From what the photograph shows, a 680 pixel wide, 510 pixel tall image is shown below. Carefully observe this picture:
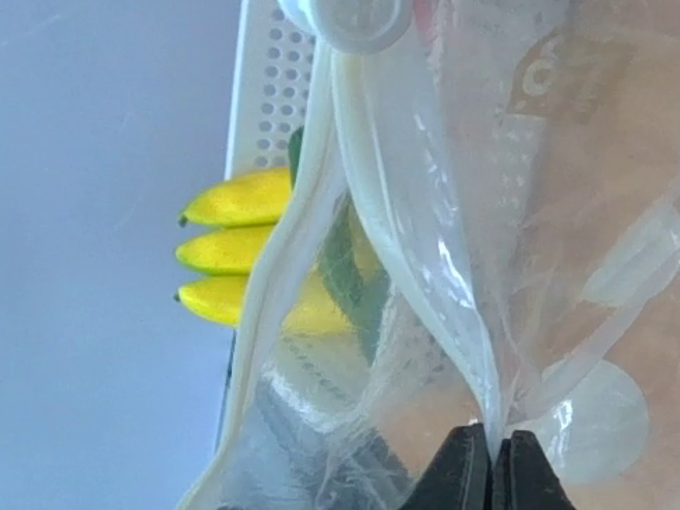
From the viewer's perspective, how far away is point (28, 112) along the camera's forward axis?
0.711 metres

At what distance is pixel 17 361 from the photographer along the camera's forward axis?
31.21 inches

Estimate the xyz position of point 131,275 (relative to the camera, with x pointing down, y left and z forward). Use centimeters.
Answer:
(2.0, 16.9, 79.7)

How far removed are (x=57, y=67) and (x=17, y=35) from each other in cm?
3.3

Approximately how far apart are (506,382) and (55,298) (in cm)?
68.5

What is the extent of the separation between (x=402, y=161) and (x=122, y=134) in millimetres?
604

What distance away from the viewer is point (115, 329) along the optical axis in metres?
0.812

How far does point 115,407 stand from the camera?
84.6 centimetres

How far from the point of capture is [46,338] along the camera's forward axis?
0.793m

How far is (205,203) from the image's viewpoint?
575 mm

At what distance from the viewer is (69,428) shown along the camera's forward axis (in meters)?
0.838

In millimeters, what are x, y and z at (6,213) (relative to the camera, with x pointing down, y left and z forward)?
(-29, 247, 736)

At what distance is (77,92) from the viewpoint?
0.717m

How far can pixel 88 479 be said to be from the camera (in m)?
0.869

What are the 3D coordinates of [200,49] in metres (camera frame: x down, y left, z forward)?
(-0.155, 0.101, 0.733)

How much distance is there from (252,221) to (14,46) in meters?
0.245
